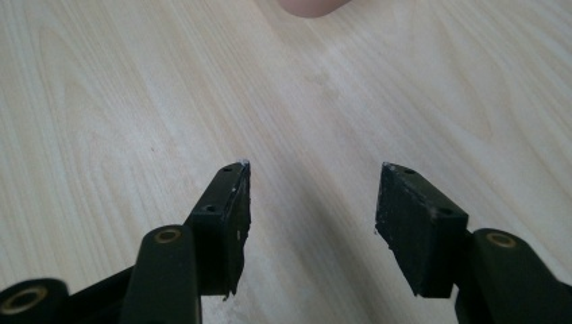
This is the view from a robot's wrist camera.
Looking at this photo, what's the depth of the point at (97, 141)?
0.154 m
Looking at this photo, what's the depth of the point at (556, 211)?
0.129 m
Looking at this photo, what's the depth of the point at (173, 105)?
0.155 m
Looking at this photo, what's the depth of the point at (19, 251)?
0.145 m
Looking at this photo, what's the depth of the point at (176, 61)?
0.161 m
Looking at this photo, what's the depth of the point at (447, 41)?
0.151 m
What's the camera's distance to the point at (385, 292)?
0.128 m
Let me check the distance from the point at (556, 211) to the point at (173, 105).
0.189 m
